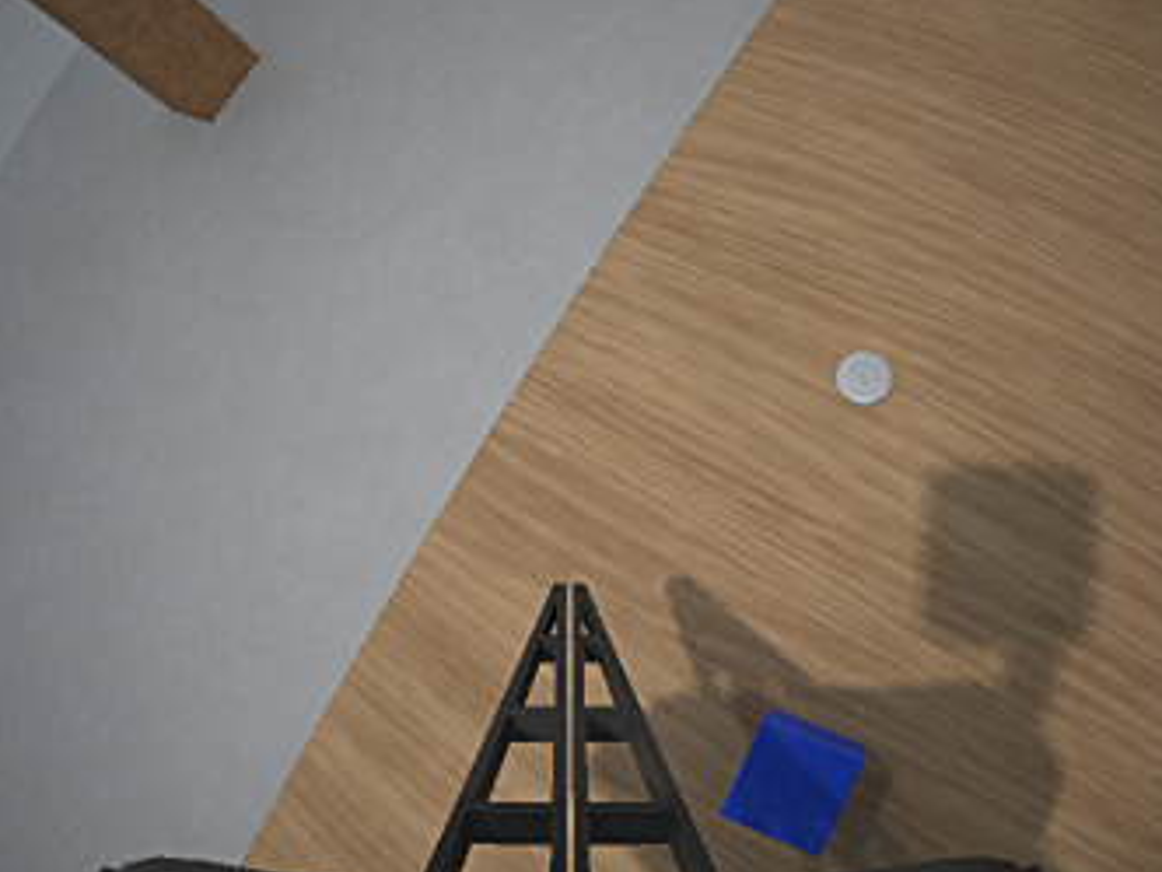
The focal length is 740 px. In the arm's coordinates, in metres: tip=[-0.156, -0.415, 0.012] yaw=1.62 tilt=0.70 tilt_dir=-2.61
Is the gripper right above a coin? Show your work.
Coin: pixel (862, 379)
Going straight down, the gripper lands at: (661, 612)
Gap right in the picture ~ 0.078 m
Gap up in the picture ~ 0.078 m
Picture right, in the arm's axes = (cos(yaw), sin(yaw)) = (cos(1.62), sin(1.62)) = (-0.049, 0.999)
Picture up, in the arm's axes = (-sin(yaw), cos(yaw)) = (-0.999, -0.049)
Move = gap right * picture right + gap up * picture up = 0.078 * (-0.049, 0.999) + 0.078 * (-0.999, -0.049) = (-0.082, 0.074) m
Goal = tip + move = (-0.156, -0.415) + (-0.082, 0.074) = (-0.238, -0.341) m
Length of the move = sqrt((-0.082)**2 + 0.074**2) = 0.110 m
Lined up (within 0.02 m)? 0.110 >= 0.02, so no
